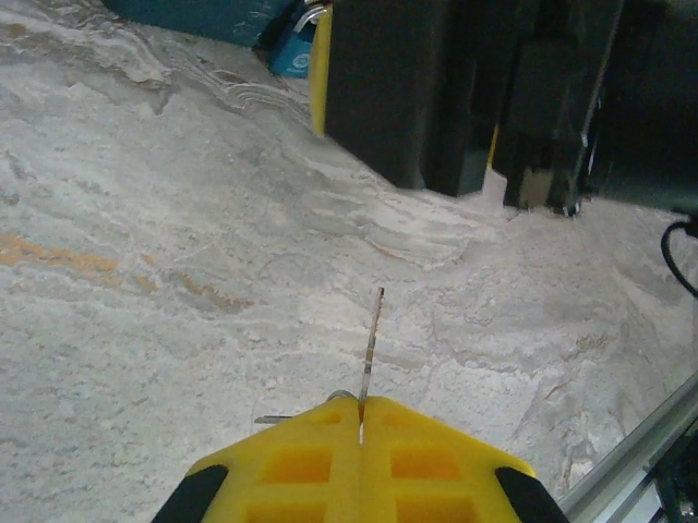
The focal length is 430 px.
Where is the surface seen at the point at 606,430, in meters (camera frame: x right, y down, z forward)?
(0.200, 0.134, 0.335)

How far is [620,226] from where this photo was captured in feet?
1.413

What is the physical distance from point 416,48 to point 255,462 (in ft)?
0.316

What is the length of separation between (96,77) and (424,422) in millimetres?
176

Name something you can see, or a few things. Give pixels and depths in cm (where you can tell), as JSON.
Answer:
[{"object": "padlock", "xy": [295, 46], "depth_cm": 20.1}, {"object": "key", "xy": [372, 331]}]

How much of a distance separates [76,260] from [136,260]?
0.019 meters

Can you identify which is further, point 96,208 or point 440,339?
point 440,339

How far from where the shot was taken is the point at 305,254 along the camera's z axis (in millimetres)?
206

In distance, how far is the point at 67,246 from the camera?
0.149m

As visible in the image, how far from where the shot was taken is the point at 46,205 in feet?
0.484

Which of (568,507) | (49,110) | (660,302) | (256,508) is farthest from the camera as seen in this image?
(660,302)

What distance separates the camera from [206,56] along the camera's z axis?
196 mm

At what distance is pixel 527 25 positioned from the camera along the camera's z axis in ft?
0.309

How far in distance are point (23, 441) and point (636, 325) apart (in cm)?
46.2

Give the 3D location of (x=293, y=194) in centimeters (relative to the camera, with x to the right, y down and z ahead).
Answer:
(-2.9, -3.3, 20.9)

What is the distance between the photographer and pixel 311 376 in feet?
0.637

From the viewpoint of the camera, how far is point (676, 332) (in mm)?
462

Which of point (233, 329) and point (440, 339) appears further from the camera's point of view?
point (440, 339)
